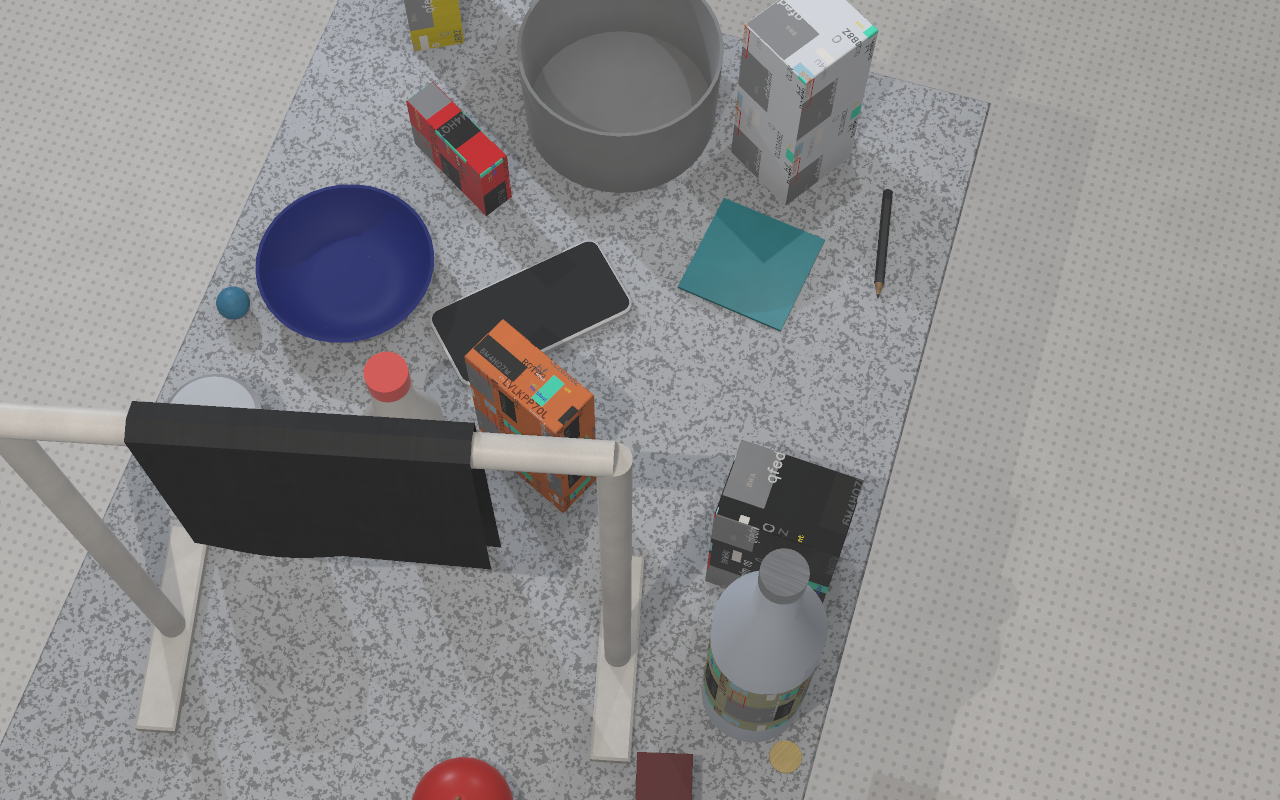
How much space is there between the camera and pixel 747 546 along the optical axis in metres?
1.252

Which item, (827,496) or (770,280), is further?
(770,280)

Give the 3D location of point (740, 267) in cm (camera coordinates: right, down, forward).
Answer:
(8.4, -11.1, 146.3)

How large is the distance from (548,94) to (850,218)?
285mm

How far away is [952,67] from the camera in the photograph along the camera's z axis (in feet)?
8.664

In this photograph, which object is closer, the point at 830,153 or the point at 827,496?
the point at 827,496

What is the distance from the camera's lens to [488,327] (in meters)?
1.434

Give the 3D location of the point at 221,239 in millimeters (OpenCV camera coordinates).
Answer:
(-601, -231, 2517)

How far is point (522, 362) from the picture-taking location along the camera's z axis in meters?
1.246

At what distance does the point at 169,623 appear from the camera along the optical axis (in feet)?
4.260

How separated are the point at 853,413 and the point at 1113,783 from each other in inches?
40.48

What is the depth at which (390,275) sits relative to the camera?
4.781ft

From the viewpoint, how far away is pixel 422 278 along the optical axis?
56.56 inches

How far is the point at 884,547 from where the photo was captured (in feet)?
7.684

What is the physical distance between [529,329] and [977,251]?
4.060ft

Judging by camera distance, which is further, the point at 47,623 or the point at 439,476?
the point at 47,623

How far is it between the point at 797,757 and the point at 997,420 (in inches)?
47.12

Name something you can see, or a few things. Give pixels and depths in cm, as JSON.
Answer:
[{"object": "ball", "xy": [233, 303], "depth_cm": 142.2}, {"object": "coin", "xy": [785, 756], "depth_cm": 130.4}]
